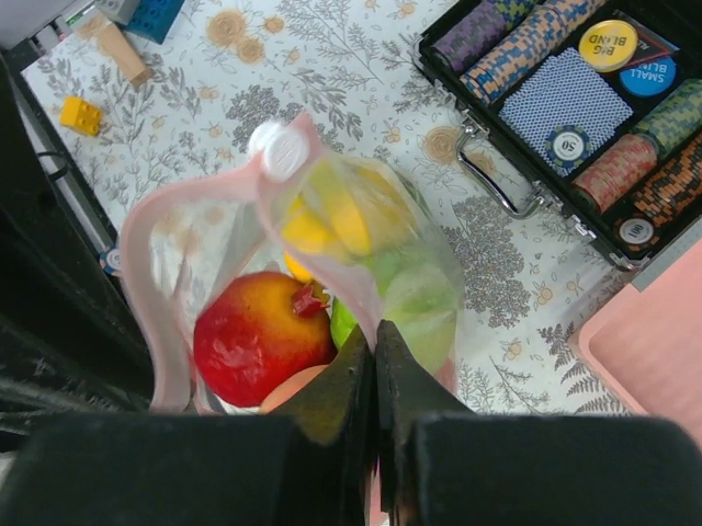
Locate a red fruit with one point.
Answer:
(260,334)

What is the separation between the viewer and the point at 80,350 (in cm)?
16.9

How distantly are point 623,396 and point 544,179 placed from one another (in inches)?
7.70

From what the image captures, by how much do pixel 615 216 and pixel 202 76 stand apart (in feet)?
1.49

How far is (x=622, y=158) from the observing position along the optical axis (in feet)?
1.32

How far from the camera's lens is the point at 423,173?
47.8 centimetres

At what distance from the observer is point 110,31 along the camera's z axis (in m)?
0.56

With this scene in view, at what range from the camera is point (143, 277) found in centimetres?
15.8

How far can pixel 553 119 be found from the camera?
1.425ft

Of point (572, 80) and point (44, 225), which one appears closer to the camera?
point (44, 225)

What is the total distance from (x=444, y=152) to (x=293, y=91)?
0.580 feet

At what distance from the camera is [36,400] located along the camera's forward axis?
0.13 m

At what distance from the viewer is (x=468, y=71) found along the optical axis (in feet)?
1.45

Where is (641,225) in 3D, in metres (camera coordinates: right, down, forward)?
(0.263, -0.034, 0.414)

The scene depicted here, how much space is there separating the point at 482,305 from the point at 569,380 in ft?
0.35

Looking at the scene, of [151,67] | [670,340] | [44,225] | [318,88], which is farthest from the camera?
[151,67]

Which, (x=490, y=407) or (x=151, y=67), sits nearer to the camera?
(x=490, y=407)

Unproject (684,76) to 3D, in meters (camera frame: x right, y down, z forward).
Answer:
(0.315, -0.177, 0.427)
